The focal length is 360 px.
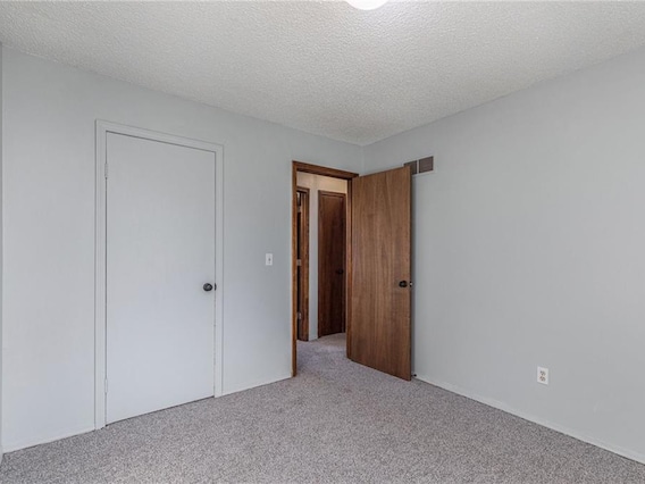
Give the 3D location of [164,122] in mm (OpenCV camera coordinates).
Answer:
(-1201, -908, 2750)

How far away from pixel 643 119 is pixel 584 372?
1576mm

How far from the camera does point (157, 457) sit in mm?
2121

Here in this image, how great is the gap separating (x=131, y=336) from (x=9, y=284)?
0.79 meters

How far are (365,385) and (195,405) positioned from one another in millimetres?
1425

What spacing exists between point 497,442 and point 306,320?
2901 millimetres

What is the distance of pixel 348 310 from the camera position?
13.4ft

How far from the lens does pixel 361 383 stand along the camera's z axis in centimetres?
329

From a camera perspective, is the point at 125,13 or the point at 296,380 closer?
the point at 125,13

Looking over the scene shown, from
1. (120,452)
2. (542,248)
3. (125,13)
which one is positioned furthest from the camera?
(542,248)

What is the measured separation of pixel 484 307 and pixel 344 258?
2668mm

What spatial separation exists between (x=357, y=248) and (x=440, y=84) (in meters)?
1.85

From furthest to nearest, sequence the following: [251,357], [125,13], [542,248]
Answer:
[251,357]
[542,248]
[125,13]

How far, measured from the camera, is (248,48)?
214 cm

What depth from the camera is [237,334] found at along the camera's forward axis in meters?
3.14

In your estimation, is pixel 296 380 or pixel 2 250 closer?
pixel 2 250

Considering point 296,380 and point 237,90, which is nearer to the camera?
point 237,90

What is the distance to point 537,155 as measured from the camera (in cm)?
260

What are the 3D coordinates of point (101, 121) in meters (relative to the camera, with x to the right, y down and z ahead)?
(-1.51, -0.82, 2.47)

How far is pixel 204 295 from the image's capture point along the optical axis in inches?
116

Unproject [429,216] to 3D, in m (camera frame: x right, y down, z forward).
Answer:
(1.00, -0.24, 3.38)

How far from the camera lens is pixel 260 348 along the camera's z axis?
10.8ft

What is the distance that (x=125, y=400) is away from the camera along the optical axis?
2.56 meters
